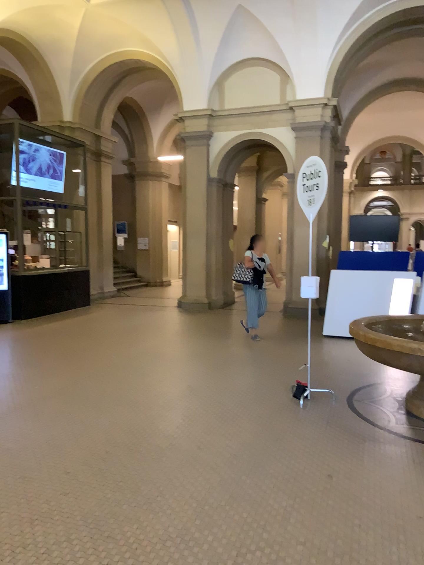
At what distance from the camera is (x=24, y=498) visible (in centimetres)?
288

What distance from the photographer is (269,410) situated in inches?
172

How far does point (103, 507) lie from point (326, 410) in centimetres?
231

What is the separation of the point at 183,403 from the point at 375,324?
1969 mm

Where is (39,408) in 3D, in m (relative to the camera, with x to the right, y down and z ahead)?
(-1.59, 1.22, 4.35)

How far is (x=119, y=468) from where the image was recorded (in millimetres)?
3266

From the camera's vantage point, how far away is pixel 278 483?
10.1ft

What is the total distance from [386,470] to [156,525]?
1.66 meters

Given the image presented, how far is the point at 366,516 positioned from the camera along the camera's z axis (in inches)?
108

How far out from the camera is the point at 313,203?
15.2 ft

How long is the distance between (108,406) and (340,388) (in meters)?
2.35

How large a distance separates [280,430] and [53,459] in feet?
5.91

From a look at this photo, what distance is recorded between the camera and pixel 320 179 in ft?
15.1

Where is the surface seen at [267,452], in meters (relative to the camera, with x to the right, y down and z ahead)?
(0.42, 1.32, 3.52)

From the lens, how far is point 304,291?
463cm

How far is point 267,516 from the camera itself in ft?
8.96

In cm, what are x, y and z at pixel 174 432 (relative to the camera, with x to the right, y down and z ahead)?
(-30, 129, 387)
